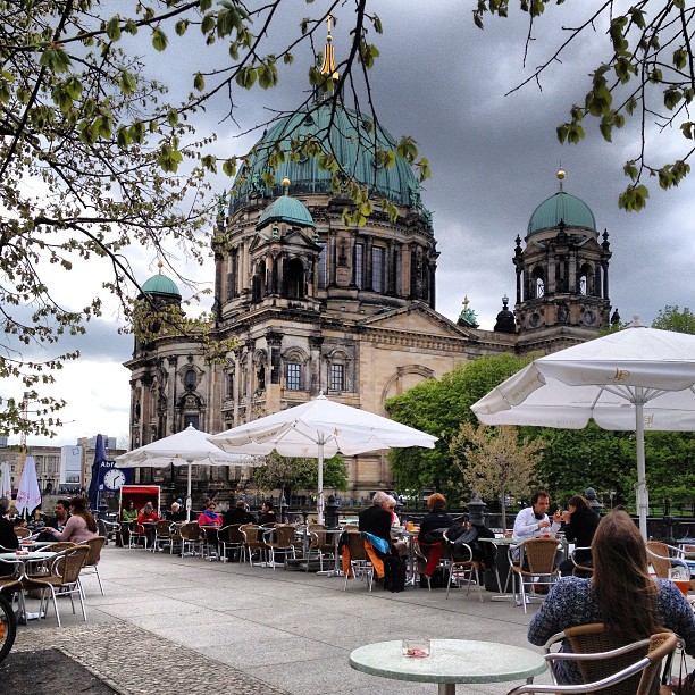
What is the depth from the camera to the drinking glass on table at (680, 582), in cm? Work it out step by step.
Edge pixels: (683, 565), (683, 594)
True span across the view ≈ 20.6 cm
Apparent span = 594 - 565 = 29 px
Focal length ≈ 970 px
Depth = focal length · true span / apparent span = 970 · 20.6 / 29 = 689.0 cm
